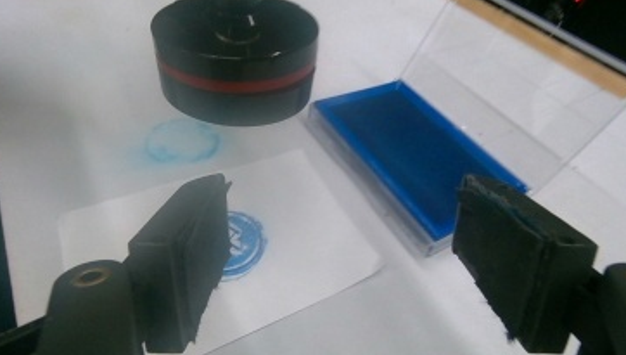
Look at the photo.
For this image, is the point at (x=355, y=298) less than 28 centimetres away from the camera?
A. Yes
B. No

A. Yes

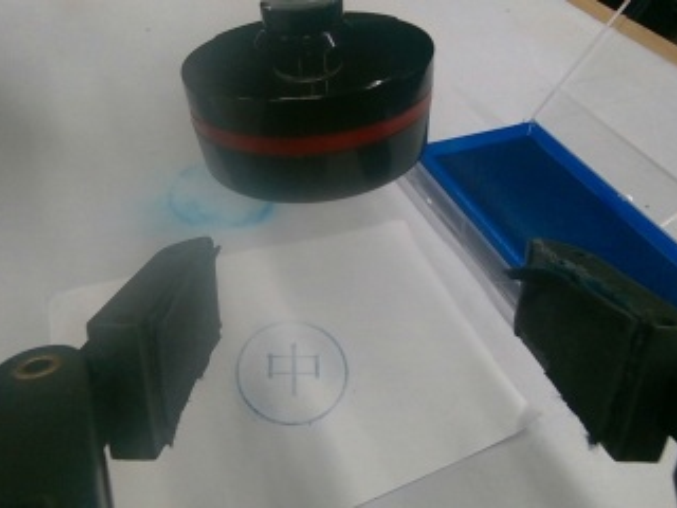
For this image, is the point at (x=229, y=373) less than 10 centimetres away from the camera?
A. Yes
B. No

B. No

